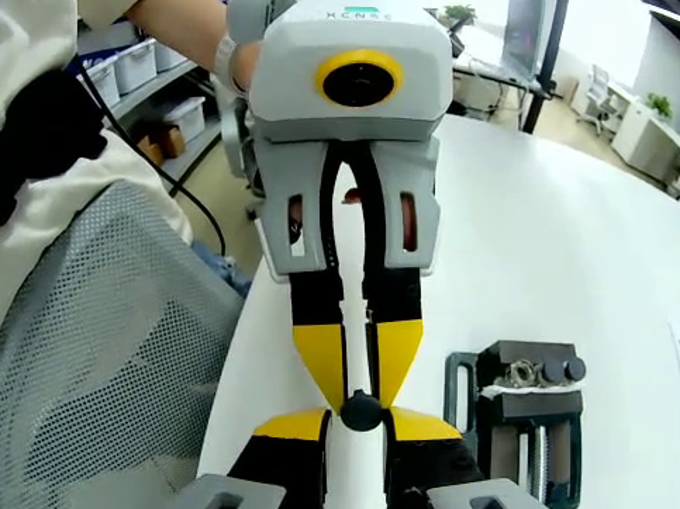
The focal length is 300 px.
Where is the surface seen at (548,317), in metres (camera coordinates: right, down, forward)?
(0.217, 0.063, 0.250)

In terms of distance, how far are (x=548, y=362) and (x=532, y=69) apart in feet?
2.059

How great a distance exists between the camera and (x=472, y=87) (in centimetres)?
230.1

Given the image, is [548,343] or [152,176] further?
[152,176]

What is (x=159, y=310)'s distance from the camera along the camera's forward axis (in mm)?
206

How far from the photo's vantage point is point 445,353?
234mm

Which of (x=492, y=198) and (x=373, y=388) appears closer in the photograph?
(x=373, y=388)

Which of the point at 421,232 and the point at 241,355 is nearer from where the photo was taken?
the point at 421,232

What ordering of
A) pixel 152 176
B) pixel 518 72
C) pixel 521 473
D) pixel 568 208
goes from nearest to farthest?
pixel 521 473
pixel 152 176
pixel 568 208
pixel 518 72

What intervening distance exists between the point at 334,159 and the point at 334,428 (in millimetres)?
186

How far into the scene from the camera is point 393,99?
0.312 ft

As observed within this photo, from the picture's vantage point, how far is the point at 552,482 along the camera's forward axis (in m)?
0.131

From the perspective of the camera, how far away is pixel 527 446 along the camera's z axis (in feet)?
0.552

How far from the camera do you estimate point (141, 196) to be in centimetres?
18.5

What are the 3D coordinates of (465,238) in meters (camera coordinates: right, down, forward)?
(0.142, -0.019, 0.317)

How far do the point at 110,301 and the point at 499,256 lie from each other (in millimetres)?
372

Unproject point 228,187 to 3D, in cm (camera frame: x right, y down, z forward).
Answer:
(-63.4, -38.5, 158.8)

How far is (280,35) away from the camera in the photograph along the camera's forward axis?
0.222 ft

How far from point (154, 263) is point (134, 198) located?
53mm

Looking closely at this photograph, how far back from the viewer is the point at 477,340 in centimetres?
23.9

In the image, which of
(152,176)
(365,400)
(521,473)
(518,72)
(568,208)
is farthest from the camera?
(518,72)

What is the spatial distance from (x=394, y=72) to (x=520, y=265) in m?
0.292

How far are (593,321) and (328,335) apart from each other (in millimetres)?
319
